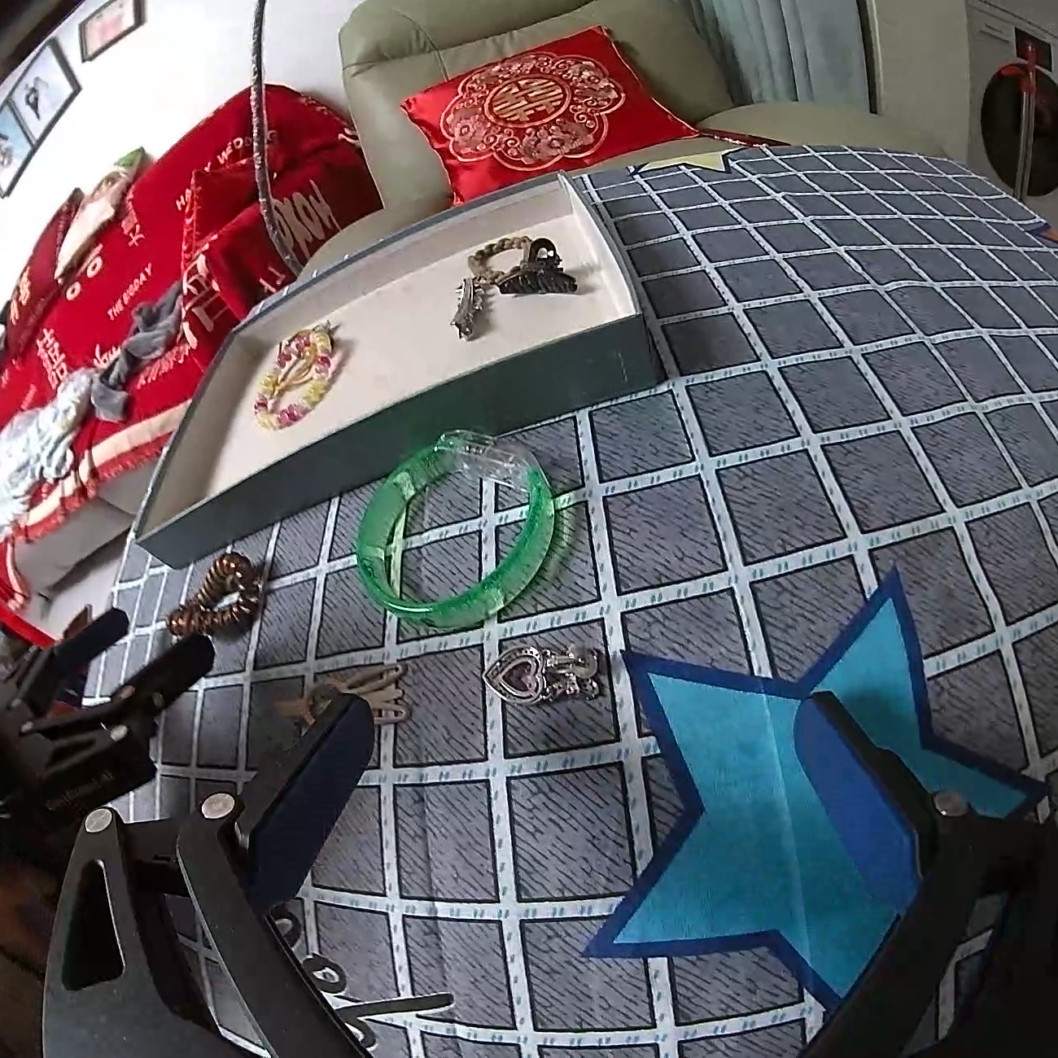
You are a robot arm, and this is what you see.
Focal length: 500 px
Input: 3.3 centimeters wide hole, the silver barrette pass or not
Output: Yes
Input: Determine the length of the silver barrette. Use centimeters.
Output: 3.4
